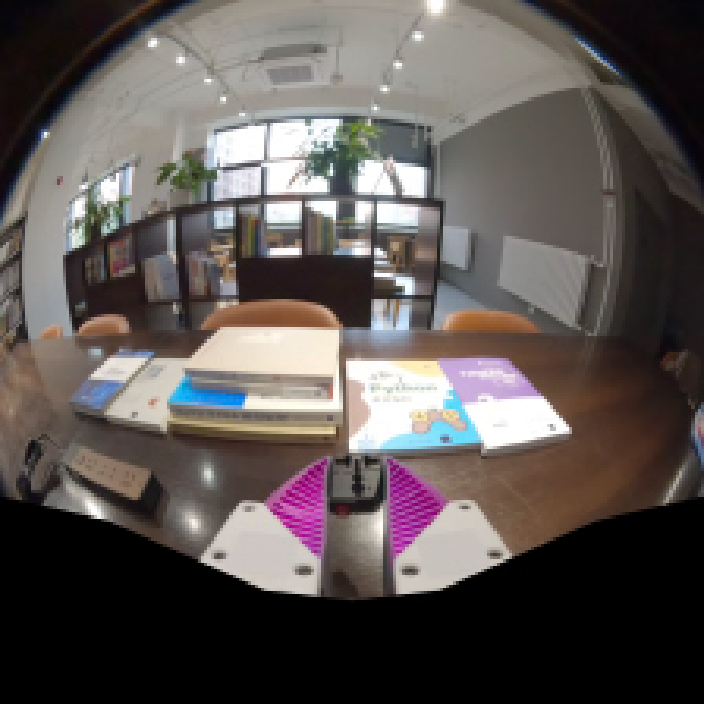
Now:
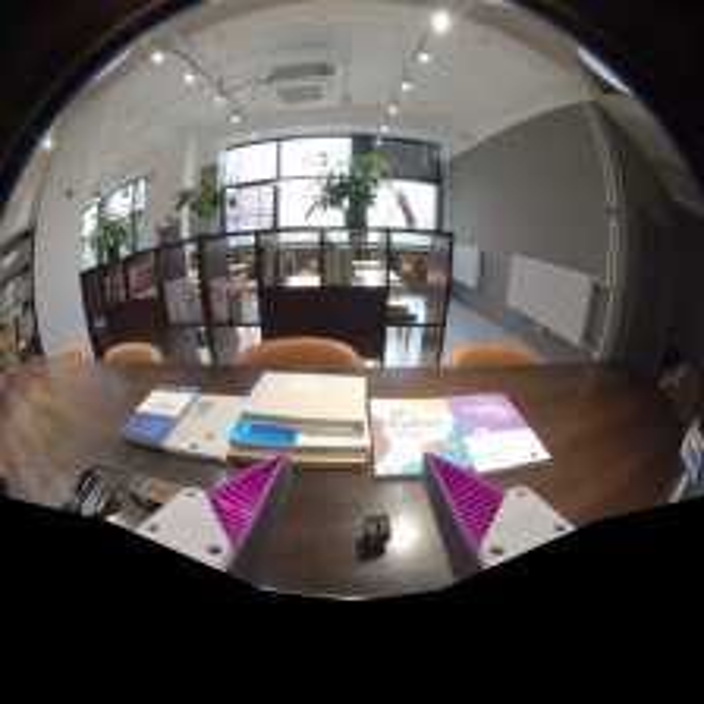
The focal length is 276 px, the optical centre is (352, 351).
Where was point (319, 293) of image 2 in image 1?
[299, 263]
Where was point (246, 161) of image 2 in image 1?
[236, 146]
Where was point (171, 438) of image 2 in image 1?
[114, 406]
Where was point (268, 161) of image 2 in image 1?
[257, 144]
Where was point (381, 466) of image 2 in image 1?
[357, 440]
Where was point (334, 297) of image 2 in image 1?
[316, 267]
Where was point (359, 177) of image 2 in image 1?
[345, 143]
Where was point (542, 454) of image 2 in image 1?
[561, 426]
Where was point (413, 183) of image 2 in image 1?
[402, 165]
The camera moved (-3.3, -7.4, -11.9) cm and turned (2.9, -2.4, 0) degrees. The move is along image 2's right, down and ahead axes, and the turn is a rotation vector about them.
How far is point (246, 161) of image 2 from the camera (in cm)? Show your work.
Match in image 1: (236, 146)
Lens distortion: too large to triangulate
Estimated depth ≈ 501.0 cm
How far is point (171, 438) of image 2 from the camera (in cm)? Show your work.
Match in image 1: (114, 406)
Lens distortion: too large to triangulate
Estimated depth ≈ 49.7 cm
